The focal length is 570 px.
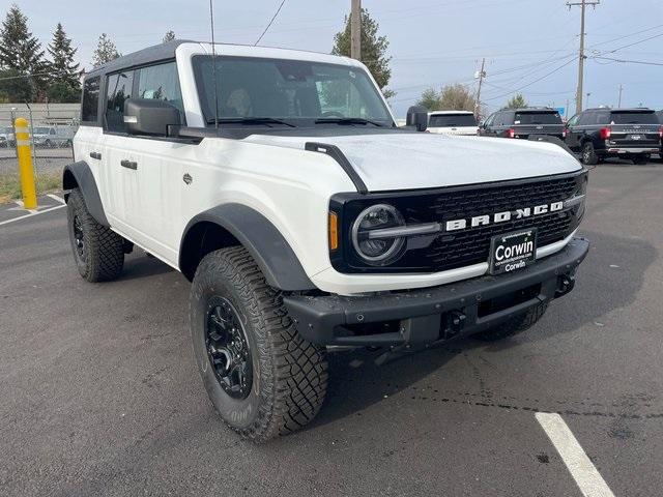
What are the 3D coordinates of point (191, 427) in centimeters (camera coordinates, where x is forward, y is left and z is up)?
(287, 71, -90)

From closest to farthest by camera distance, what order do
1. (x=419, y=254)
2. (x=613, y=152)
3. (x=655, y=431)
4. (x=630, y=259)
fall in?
(x=419, y=254), (x=655, y=431), (x=630, y=259), (x=613, y=152)

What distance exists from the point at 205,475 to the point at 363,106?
275 centimetres

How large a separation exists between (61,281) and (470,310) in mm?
4319

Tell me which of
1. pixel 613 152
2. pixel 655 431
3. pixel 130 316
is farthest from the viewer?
pixel 613 152

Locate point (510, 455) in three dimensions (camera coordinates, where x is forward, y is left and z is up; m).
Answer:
(2.62, -0.82, -0.95)

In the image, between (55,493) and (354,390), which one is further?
(354,390)

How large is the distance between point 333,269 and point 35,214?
875cm

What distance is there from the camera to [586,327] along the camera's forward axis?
13.5 ft

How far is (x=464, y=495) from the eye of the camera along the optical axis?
7.70 feet

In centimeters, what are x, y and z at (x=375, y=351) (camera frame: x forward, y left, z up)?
(276, -21, -50)

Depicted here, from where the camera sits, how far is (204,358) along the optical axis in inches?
117

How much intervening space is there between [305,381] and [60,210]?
8.78 m

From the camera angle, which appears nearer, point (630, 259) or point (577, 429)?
point (577, 429)

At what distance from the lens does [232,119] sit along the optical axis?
3.39 meters

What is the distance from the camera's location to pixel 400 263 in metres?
2.33

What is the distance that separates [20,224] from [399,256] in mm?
7964

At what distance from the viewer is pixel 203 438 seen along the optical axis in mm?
2768

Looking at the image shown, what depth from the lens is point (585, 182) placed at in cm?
329

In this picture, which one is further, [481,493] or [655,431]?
[655,431]

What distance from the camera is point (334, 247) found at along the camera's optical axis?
7.27 feet

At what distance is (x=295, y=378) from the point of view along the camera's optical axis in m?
2.47

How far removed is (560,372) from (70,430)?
9.04ft
